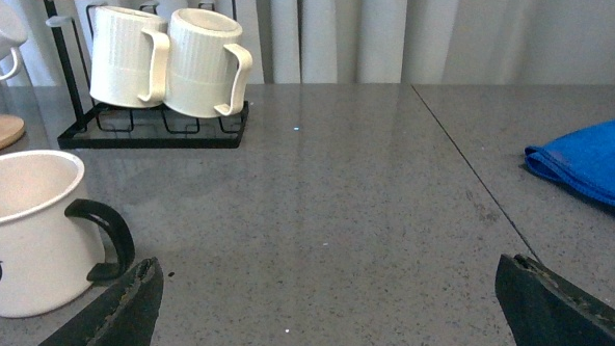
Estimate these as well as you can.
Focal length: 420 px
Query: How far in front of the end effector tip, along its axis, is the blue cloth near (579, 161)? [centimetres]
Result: It's 27.9 cm.
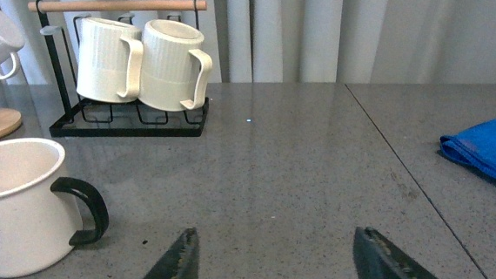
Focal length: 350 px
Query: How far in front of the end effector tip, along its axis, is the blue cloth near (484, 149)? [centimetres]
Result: It's 27.8 cm.
